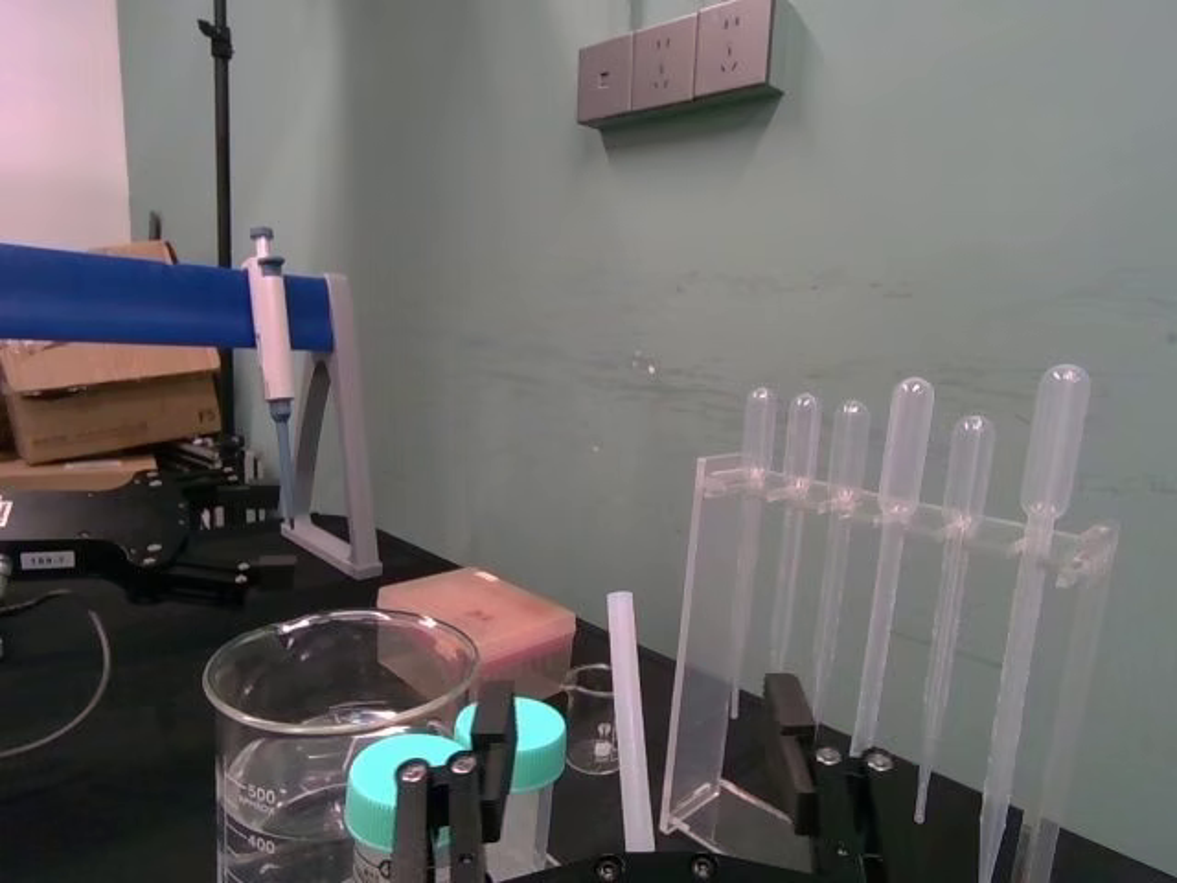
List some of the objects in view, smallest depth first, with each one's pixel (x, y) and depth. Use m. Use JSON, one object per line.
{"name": "white pipette", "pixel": [1062, 405], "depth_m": 0.234}
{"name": "white pipette", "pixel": [971, 438], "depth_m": 0.247}
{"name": "white pipette", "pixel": [913, 401], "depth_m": 0.258}
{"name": "glass beaker", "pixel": [295, 701], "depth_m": 0.286}
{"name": "white pipette", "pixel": [846, 464], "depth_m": 0.288}
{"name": "white pipette", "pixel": [802, 433], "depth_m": 0.303}
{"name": "white pipette", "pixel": [762, 405], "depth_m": 0.314}
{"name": "clear acrylic rack", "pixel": [740, 499], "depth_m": 0.331}
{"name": "small glass beaker", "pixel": [591, 725], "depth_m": 0.399}
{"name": "blue pipette stand", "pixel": [45, 293], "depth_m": 0.500}
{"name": "white pipette", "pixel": [263, 269], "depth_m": 0.587}
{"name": "grey wall socket", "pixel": [604, 72], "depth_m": 0.837}
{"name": "black metal pole", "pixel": [219, 35], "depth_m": 0.976}
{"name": "cardboard box", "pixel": [63, 401], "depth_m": 1.556}
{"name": "cardboard box", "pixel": [105, 473], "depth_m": 1.565}

